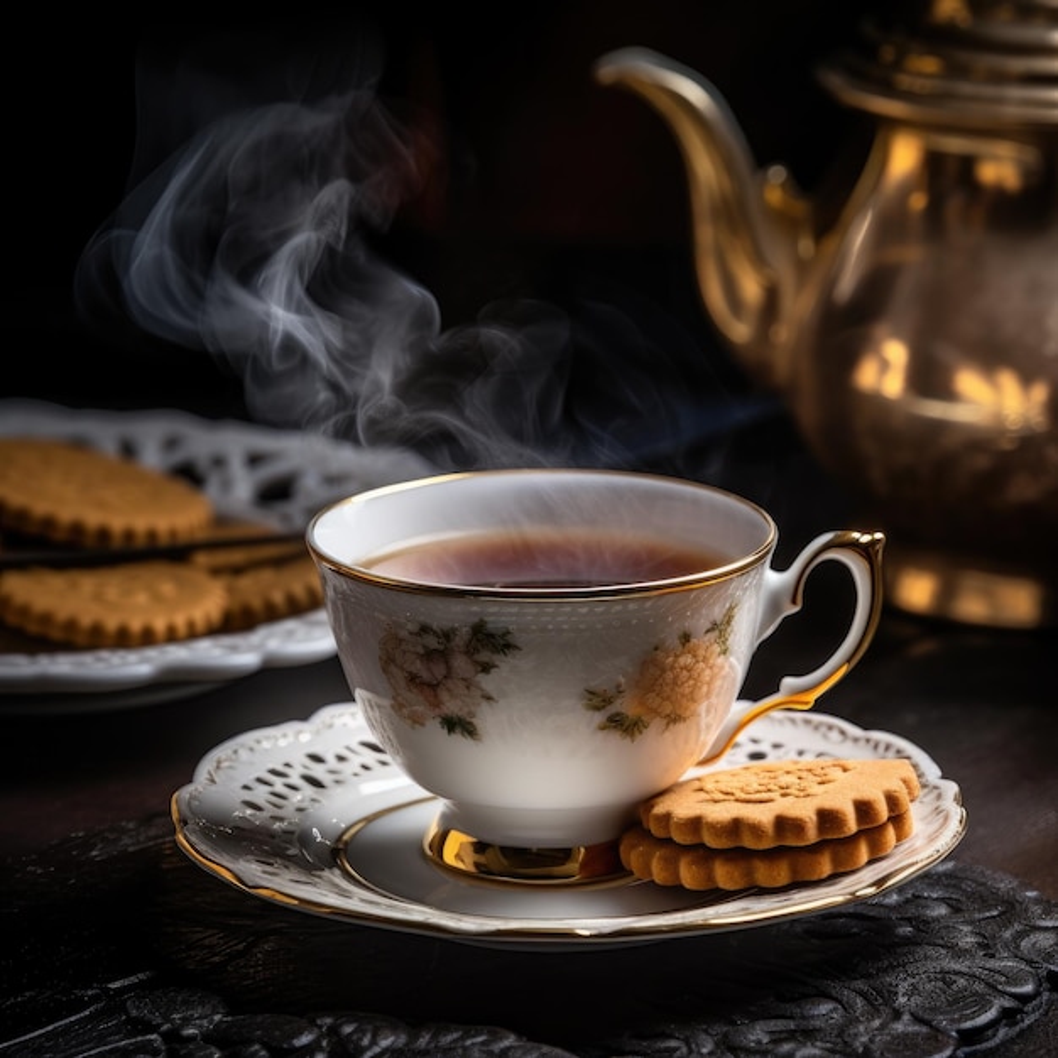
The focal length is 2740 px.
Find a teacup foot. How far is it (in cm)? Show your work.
Pixel: (523, 861)
Opposite edges: (423, 847), (627, 872)
Size in pixels = sqrt((627 - 423)^2 + (872 - 847)^2) = 206 px
Physical size: about 4.0 cm
Depth = focal length * physical size / size in pixels = 2740 * 4.0 / 206 = 53.2 cm
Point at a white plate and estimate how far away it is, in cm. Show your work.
Pixel: (396, 886)
Opposite edges: (179, 832), (943, 852)
Size in pixels = sqrt((943 - 179)^2 + (852 - 832)^2) = 764 px
Physical size: about 14.6 cm
Depth = focal length * physical size / size in pixels = 2740 * 14.6 / 764 = 52.4 cm
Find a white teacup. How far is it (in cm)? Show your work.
Pixel: (561, 643)
Opposite edges: (343, 668), (881, 602)
Size in pixels = sqrt((881 - 343)^2 + (668 - 602)^2) = 542 px
Physical size: about 10.3 cm
Depth = focal length * physical size / size in pixels = 2740 * 10.3 / 542 = 52.1 cm
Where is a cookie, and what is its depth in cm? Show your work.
Pixel: (758, 859)
Opposite edges: (626, 866), (910, 835)
Size in pixels = sqrt((910 - 626)^2 + (866 - 835)^2) = 286 px
Physical size: about 5.2 cm
Depth = focal length * physical size / size in pixels = 2740 * 5.2 / 286 = 49.8 cm
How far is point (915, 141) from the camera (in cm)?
68.8
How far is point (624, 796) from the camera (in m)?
0.52
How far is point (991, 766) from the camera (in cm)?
60.7
